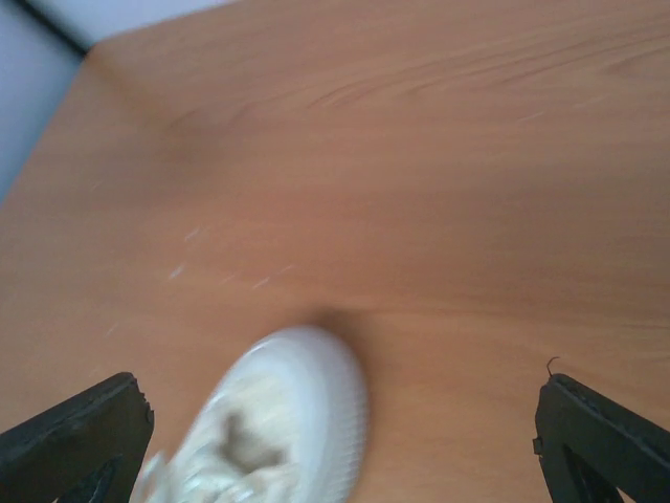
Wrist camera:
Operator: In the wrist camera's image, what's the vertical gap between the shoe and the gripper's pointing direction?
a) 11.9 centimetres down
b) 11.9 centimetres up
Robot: a
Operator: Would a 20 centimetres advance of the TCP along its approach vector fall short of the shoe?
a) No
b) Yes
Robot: a
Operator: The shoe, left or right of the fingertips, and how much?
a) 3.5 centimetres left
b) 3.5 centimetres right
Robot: a
